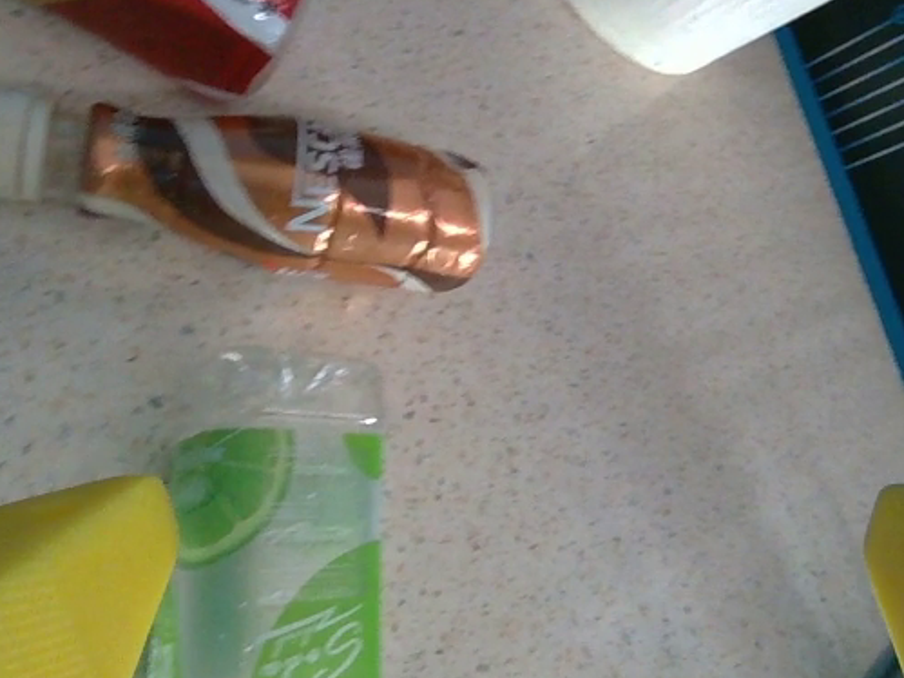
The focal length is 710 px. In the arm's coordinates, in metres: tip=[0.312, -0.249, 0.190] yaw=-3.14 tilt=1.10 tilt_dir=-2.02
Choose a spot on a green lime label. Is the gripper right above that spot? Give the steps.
Green lime label: at (274, 550)
Spot straight below the gripper: (208, 555)
Offset right in the image ≈ 0.015 m
Offset up in the image ≈ 0.002 m
Image right, in the arm's axes = (cos(yaw), sin(yaw)) = (cos(-3.14), sin(-3.14)) = (-1.000, -0.002)
Image up, in the arm's axes = (-sin(yaw), cos(yaw)) = (0.002, -1.000)
Move = offset right * image right + offset up * image up = 0.015 * (-1.000, -0.002) + 0.002 * (0.002, -1.000) = (-0.015, -0.002) m
Goal = tip + move = (0.312, -0.249) + (-0.015, -0.002) = (0.297, -0.251) m
Distance to move = sqrt((-0.015)^2 + (-0.002)^2) = 0.015 m
Lined up (within 0.02 m)? 0.015 < 0.02, so yes
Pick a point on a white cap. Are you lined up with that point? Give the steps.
White cap: at (9, 147)
Spot straight below the gripper: (208, 555)
Offset right in the image ≈ -0.071 m
Offset up in the image ≈ 0.106 m
Image right, in the arm's axes = (cos(yaw), sin(yaw)) = (cos(-3.14), sin(-3.14)) = (-1.000, -0.002)
Image up, in the arm's axes = (-sin(yaw), cos(yaw)) = (0.002, -1.000)
Move = offset right * image right + offset up * image up = -0.071 * (-1.000, -0.002) + 0.106 * (0.002, -1.000) = (0.071, -0.106) m
Goal = tip + move = (0.312, -0.249) + (0.071, -0.106) = (0.383, -0.355) m
Distance to move = sqrt(0.071^2 + (-0.106)^2) = 0.128 m
Lined up (within 0.02 m)? 0.128 >= 0.02, so no
